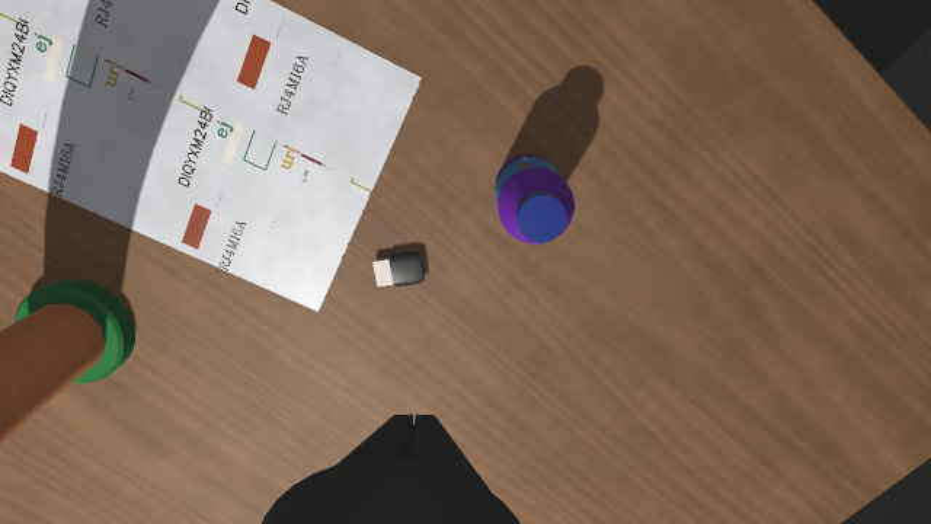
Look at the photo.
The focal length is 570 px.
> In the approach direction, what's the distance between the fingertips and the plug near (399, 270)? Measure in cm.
About 26.7 centimetres
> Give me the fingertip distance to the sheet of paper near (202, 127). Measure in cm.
About 34.6 centimetres
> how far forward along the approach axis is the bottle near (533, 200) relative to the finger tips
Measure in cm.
About 18.2 centimetres
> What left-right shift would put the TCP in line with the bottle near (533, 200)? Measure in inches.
2.2 inches to the right
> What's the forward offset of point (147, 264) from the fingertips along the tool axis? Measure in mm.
About 281 millimetres
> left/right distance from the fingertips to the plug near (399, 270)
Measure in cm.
4.0 centimetres to the left
